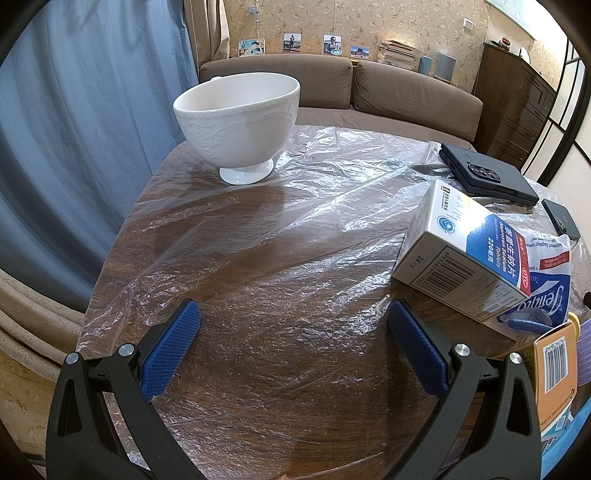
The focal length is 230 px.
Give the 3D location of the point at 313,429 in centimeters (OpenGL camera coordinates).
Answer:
(0.9, -8.7, -7.8)

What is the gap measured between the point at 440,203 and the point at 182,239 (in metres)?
0.15

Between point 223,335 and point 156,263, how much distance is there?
0.07 metres

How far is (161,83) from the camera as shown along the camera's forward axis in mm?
776

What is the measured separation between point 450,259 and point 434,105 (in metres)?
1.55

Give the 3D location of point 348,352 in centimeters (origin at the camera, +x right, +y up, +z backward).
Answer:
(2.7, -5.5, -10.0)

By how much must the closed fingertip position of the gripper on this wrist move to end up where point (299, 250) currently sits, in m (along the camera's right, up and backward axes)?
(0.004, 0.030, -0.003)

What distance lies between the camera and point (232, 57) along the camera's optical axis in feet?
3.70

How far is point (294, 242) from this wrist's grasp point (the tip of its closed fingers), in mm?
35

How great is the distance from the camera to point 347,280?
0.12 metres

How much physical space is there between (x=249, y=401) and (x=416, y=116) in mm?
1591

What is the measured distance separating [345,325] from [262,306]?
0.04 metres

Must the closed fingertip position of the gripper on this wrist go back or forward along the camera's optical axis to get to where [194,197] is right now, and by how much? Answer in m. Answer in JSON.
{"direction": "forward", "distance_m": 0.029}

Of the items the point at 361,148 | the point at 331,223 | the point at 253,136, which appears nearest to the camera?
the point at 253,136

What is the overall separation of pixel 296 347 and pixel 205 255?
75 millimetres

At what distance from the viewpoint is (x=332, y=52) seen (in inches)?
43.68

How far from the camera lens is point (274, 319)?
0.361 ft

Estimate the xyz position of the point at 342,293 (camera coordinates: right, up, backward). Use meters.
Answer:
(0.027, -0.028, -0.118)

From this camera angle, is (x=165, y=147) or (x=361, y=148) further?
(x=165, y=147)

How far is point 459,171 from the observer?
0.572ft

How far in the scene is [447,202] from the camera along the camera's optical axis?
0.10 m

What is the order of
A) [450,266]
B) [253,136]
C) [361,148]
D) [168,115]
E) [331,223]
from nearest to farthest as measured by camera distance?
[450,266]
[253,136]
[331,223]
[361,148]
[168,115]

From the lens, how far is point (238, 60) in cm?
102.4

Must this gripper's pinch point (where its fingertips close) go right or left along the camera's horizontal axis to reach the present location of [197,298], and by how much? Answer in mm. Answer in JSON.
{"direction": "left", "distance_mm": 53}

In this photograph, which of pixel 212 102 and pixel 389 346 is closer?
pixel 389 346

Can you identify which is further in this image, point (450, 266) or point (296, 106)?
point (296, 106)

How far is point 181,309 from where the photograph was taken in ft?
0.31
